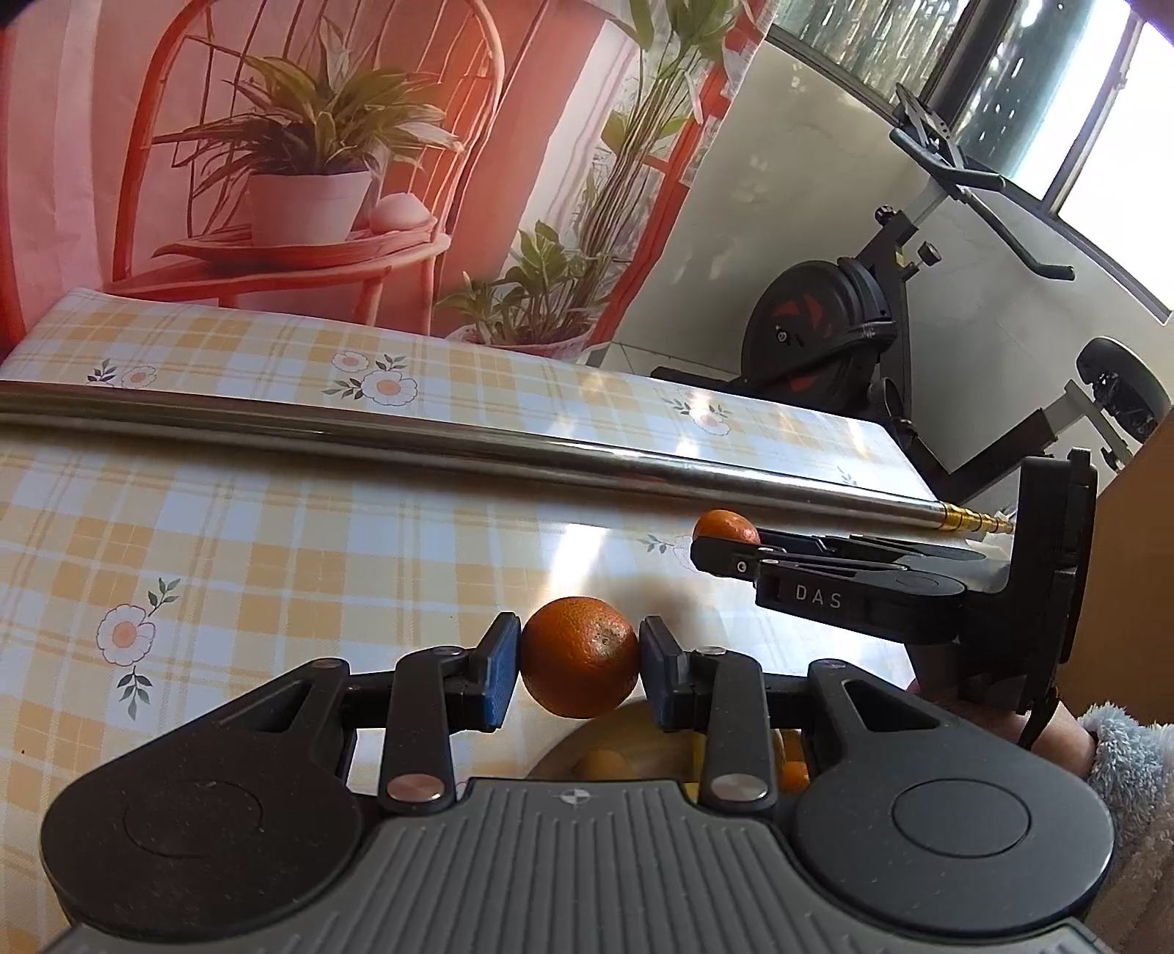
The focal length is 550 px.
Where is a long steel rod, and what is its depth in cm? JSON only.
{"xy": [210, 419], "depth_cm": 24.6}
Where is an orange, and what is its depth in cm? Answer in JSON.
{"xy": [580, 650], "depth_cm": 13.0}
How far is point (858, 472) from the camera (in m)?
0.512
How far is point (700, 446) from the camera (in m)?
0.431
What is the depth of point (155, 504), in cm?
22.2
